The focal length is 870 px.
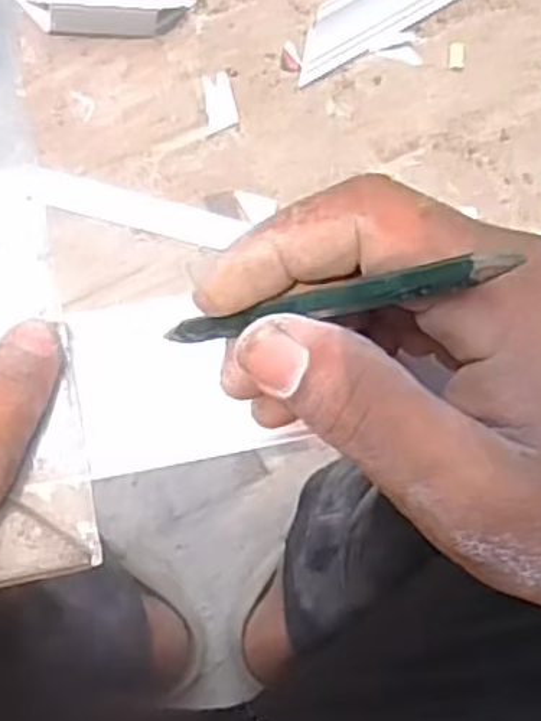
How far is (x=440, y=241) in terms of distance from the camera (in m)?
0.201

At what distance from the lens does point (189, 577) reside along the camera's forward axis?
0.722 metres

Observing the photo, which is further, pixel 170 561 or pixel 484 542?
pixel 170 561

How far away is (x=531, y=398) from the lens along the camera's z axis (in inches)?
7.72

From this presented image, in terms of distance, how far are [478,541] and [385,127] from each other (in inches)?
26.80

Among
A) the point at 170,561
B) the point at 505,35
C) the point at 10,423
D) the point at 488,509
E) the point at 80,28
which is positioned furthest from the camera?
the point at 505,35

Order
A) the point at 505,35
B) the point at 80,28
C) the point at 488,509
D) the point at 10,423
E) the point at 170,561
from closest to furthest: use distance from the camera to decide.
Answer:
the point at 488,509, the point at 10,423, the point at 170,561, the point at 80,28, the point at 505,35

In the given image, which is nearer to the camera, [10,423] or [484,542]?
[484,542]

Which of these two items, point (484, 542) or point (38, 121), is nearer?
point (484, 542)

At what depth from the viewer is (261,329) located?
21.6cm

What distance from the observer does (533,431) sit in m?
0.198

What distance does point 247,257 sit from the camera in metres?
0.216

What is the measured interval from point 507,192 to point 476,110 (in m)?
0.086

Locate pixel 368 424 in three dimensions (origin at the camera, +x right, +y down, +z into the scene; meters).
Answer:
(0.023, 0.015, 0.210)

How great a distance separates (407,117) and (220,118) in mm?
180

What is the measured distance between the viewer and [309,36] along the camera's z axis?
0.838 metres

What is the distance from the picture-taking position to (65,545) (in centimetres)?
25.0

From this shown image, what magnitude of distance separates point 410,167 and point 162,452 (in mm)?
606

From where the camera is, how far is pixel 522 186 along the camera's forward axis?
0.847 m

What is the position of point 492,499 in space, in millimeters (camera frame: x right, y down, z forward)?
(50, 32, 201)

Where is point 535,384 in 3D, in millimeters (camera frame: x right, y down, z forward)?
(58, 5, 196)

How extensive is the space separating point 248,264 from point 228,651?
0.558m

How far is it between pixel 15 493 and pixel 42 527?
0.55 inches
